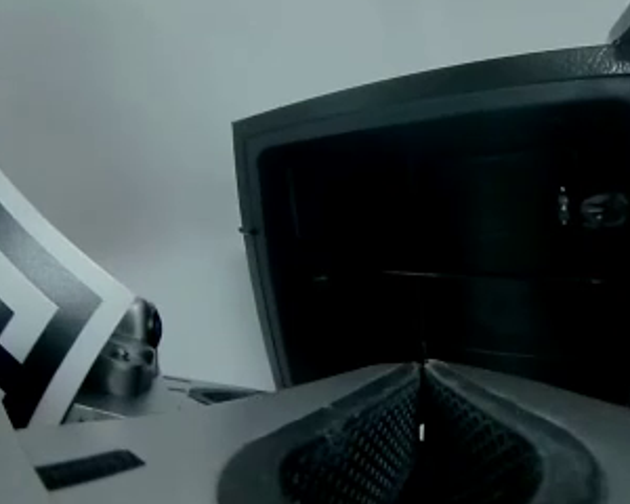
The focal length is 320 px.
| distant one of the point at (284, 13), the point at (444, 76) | The point at (284, 13) |
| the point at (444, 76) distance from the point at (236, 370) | 58.4 cm |
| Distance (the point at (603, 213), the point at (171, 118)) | 57.8 cm |
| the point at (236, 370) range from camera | 59.9 cm |
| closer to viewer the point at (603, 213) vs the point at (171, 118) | The point at (603, 213) |
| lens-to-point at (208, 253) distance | 55.8 cm |
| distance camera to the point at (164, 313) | 51.9 cm |
